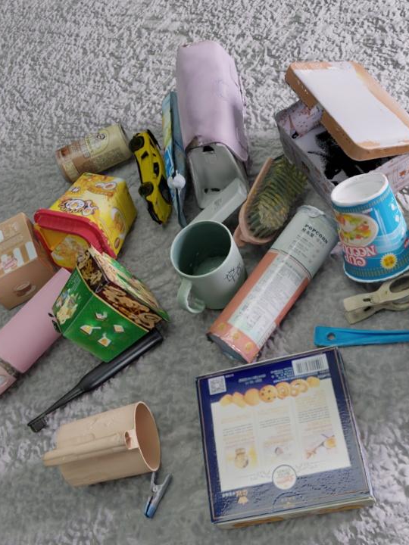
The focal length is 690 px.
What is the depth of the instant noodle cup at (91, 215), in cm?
101.0
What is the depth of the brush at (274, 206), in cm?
94.7
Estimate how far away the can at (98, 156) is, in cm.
110.2
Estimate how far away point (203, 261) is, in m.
0.865
